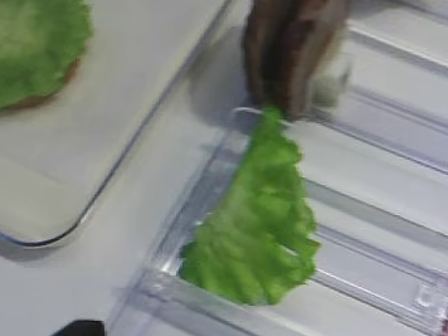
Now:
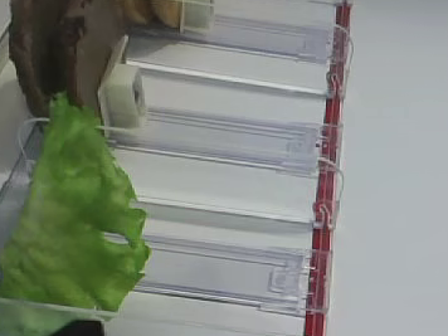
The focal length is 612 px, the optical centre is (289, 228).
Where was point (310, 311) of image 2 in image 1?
[443, 335]
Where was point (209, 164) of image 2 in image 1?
[393, 158]
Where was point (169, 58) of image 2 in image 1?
[386, 25]
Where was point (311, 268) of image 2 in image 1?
out of view
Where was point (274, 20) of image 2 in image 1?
out of view
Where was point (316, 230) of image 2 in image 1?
out of view
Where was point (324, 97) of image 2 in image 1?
out of view
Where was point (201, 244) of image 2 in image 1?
[364, 242]
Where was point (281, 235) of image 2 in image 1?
[439, 253]
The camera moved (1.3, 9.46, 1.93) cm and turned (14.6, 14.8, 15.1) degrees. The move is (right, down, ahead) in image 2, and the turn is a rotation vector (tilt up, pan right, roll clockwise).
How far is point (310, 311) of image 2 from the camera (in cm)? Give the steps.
Same point in image 1: (443, 335)
Lens distortion: small
Corrected for the turn = (443, 335) rotated by (-14.6, -14.8, -15.1) degrees = (332, 472)
Disparity in y = 472 - 311 = 161 px
Pixels from centre = 472 - 228 = 244 px
Depth = (focal length * move down - pixels from centre * move ahead) / disparity = (612 * 9.46 - 244 * 1.93) / 161 = (5789.52 - 470.92) / 161 = 5318.6 / 161 = 33.0 cm
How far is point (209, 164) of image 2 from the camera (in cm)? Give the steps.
Same point in image 1: (393, 158)
Lens distortion: small
Corrected for the turn = (393, 158) rotated by (-14.6, -14.8, -15.1) degrees = (234, 310)
Disparity in y = 310 - 164 = 146 px
Pixels from centre = 310 - 228 = 82 px
Depth = (focal length * move down - pixels from centre * move ahead) / disparity = (612 * 9.46 - 82 * 1.93) / 146 = (5789.52 - 158.26) / 146 = 5631.26 / 146 = 38.6 cm
